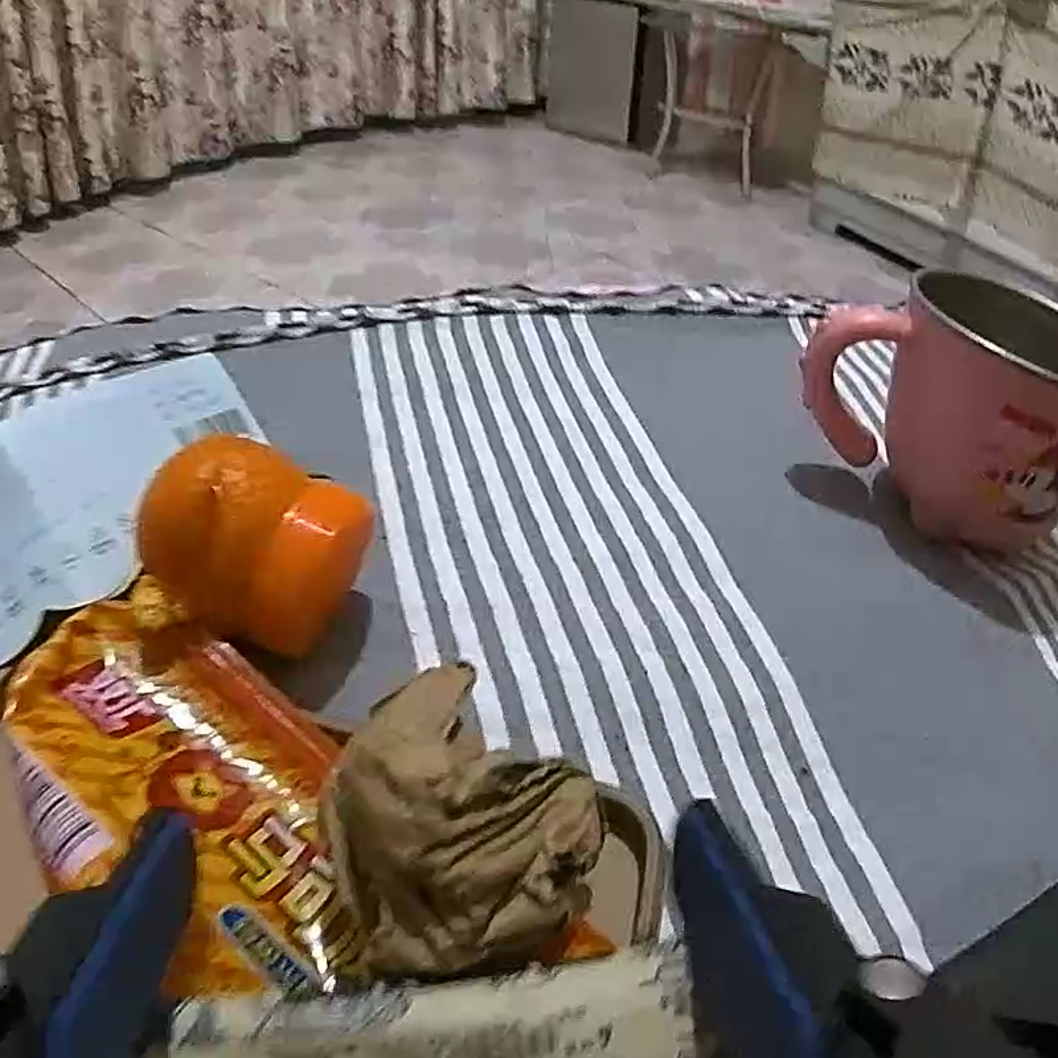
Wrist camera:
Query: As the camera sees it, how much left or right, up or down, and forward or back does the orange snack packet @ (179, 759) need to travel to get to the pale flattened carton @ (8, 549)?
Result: Left by 5.0 cm; up by 4.4 cm; forward by 2.1 cm.
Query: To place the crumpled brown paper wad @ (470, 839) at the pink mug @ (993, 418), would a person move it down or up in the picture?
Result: Up.
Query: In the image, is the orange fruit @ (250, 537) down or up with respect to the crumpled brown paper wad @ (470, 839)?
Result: Up.
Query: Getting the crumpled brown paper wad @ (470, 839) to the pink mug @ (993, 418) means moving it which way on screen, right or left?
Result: Right.
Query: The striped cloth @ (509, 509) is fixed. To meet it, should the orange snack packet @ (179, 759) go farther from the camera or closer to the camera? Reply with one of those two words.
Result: Farther.
